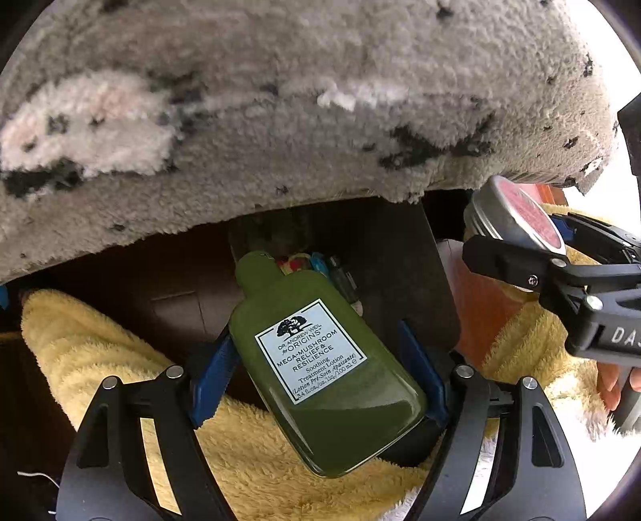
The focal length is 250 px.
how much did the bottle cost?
can't tell from the photo
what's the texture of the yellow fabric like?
it looks soft and fluffy, with a fuzzy pile.
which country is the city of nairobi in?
nairobi is in kenya.
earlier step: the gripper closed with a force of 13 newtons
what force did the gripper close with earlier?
13 newtons
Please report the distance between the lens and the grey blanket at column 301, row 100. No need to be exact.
About 78 mm
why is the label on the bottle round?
it's not round, the label is a square white one with a black border.
